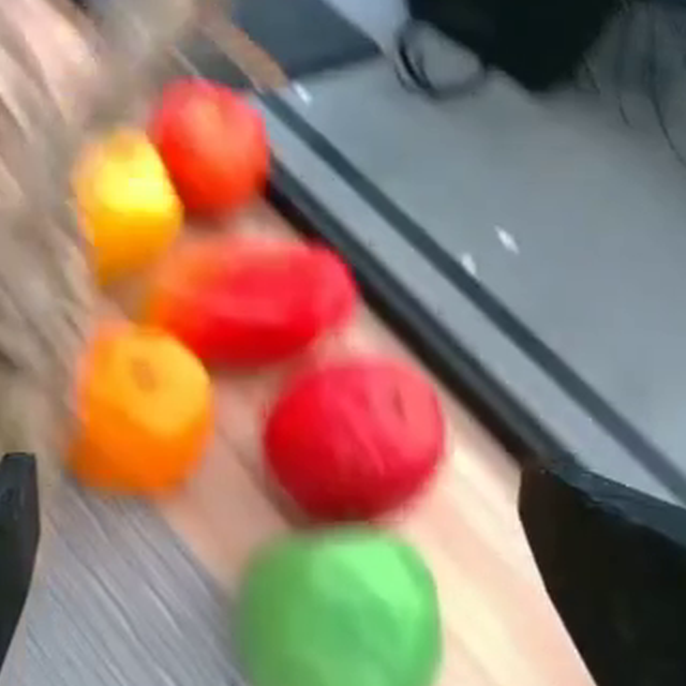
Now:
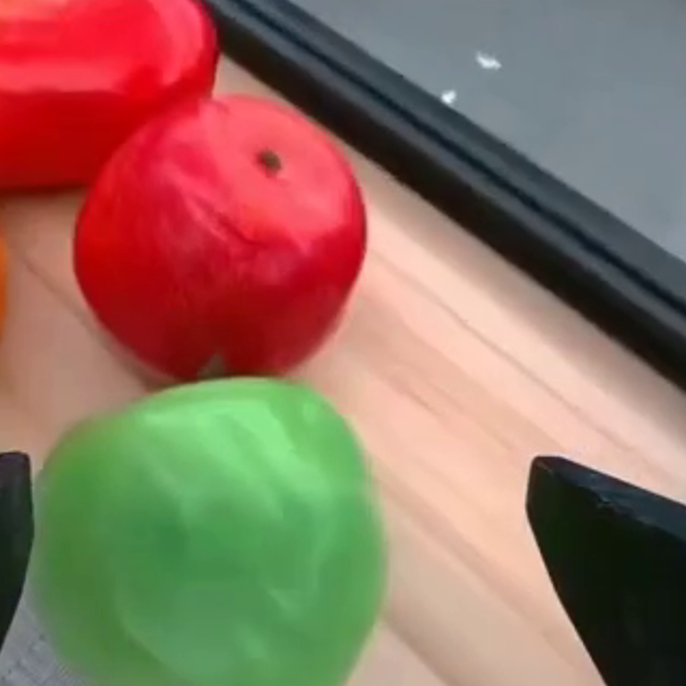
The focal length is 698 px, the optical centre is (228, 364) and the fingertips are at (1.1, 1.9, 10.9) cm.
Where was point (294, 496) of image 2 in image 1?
[405, 611]
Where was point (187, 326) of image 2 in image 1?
[335, 492]
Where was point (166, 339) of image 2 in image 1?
[318, 496]
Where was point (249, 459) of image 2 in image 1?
[384, 586]
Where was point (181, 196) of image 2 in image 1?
[349, 418]
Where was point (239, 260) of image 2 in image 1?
[376, 461]
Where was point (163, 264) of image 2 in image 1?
[332, 455]
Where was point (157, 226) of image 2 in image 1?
[332, 433]
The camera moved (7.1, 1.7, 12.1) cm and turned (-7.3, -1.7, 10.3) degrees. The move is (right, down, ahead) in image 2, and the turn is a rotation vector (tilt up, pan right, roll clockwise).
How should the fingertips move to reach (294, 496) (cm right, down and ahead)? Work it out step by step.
In image 1: (405, 611)
Lens distortion: small
Corrected for the turn = (405, 611) rotated by (7.3, 1.7, -10.3) degrees = (454, 481)
Shift in x = 454 - 294 = 160 px
Pixels from centre = 454 - 228 = 226 px
Depth = (focal length * move right - pixels from centre * move ahead) / shift = (698 * 7.1 - 226 * 12.1) / 160 = (4955.8 - 2734.6) / 160 = 2221.2 / 160 = 13.9 cm
Right of the camera = (x - centre x) * depth / focal length = (294 - 228) * 13.9 / 698 = 1.3 cm
Down from the camera = (y - centre y) * depth / focal length = (496 - 364) * 13.9 / 698 = 2.6 cm
From the fingertips = (right, down, depth) - fingertips = (1.3, 2.6, 13.9) - (1.1, 1.9, 10.9) = (0.2, 0.7, 3.0) cm
Between the fingers? no
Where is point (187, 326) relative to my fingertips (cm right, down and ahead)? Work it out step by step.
In image 1: (335, 492)
Lens distortion: small
Corrected for the turn = (335, 492) rotated by (7.3, 1.7, -10.3) degrees = (368, 380)
Shift in x = 368 - 187 = 181 px
Pixels from centre = 368 - 228 = 140 px
Depth = (focal length * move right - pixels from centre * move ahead) / shift = (698 * 7.1 - 140 * 12.1) / 181 = (4955.8 - 1694) / 181 = 3261.8 / 181 = 18.0 cm
Right of the camera = (x - centre x) * depth / focal length = (187 - 228) * 18.0 / 698 = -1.1 cm
Down from the camera = (y - centre y) * depth / focal length = (326 - 364) * 18.0 / 698 = -1.0 cm
From the fingertips = (right, down, depth) - fingertips = (-1.1, -1.0, 18.0) - (1.1, 1.9, 10.9) = (-2.2, -2.9, 7.1) cm
Between the fingers? no
